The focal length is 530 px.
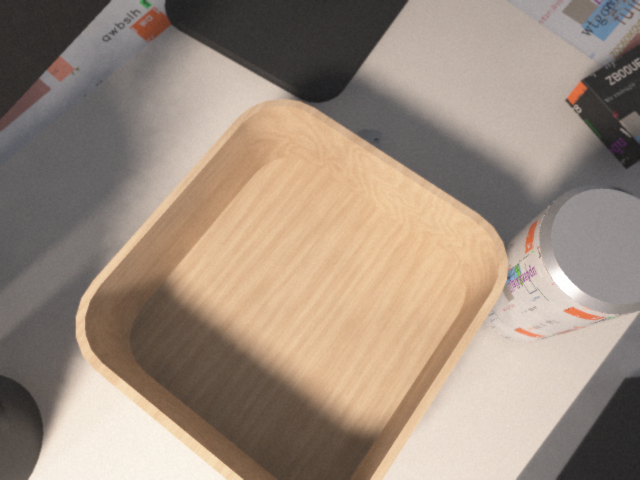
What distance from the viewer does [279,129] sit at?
1.169 feet

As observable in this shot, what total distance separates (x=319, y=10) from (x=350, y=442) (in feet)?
1.084

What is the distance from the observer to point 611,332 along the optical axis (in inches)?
14.26

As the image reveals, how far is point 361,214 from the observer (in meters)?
0.384

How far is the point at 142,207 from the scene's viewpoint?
1.276 feet

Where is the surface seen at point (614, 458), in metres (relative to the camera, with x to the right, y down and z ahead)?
(0.498, 0.370, 0.894)

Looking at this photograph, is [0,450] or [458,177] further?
[458,177]

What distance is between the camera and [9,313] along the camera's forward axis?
365 millimetres

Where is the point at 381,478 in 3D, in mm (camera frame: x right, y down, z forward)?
(31, 120, 265)

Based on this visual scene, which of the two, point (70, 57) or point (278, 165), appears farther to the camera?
point (70, 57)

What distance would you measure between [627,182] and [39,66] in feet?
1.290

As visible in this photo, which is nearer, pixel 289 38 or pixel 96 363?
pixel 96 363

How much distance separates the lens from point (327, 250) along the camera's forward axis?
0.376m

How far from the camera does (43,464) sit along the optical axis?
336 millimetres

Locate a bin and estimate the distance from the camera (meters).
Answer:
[293, 301], 0.365 meters

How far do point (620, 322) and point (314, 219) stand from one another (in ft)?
0.735

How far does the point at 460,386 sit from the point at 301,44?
28.4 cm

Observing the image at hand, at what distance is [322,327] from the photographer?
1.180 ft
